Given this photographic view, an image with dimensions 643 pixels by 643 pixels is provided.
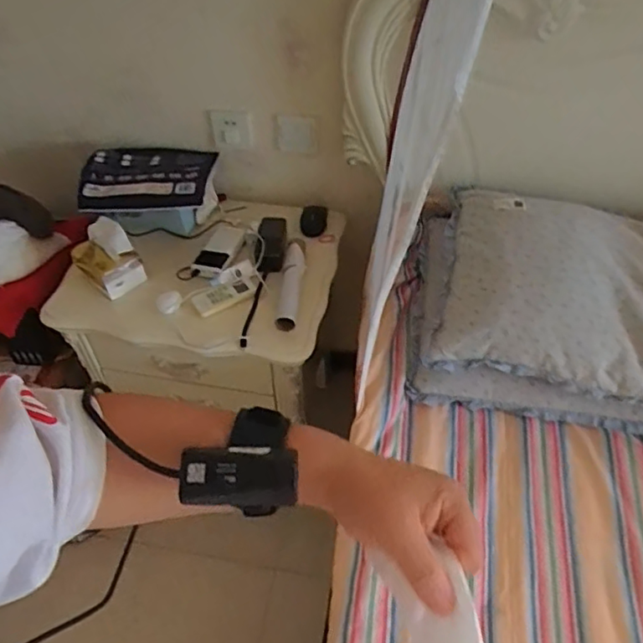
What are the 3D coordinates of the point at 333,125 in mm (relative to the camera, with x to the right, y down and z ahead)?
(26, -437, 1319)

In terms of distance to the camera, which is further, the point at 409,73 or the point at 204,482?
the point at 409,73

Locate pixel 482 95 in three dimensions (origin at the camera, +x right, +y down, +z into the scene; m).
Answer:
(0.314, -0.438, 1.158)

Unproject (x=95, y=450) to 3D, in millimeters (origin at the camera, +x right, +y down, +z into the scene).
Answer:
(-139, 80, 354)

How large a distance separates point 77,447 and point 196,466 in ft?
0.258

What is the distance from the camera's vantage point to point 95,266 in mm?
1151

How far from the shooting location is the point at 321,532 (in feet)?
4.896

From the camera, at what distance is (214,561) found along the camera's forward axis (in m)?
1.507

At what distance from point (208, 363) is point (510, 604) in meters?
0.689

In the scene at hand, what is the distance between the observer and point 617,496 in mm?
975

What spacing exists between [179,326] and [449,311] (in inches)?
20.57

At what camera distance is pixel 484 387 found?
3.532 ft

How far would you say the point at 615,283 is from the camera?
105.6cm

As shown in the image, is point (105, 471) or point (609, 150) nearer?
point (105, 471)

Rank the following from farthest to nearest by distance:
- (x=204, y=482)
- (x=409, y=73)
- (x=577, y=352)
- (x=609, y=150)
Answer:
(x=609, y=150)
(x=409, y=73)
(x=577, y=352)
(x=204, y=482)

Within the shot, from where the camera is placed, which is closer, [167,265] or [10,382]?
[10,382]

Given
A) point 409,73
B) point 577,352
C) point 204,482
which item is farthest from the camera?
point 409,73

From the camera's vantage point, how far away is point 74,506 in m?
0.355

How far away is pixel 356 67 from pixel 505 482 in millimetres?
837

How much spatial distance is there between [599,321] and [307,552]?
913mm

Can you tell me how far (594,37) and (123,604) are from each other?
64.86 inches

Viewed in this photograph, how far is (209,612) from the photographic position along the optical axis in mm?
1450

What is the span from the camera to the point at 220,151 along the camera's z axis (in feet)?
4.442
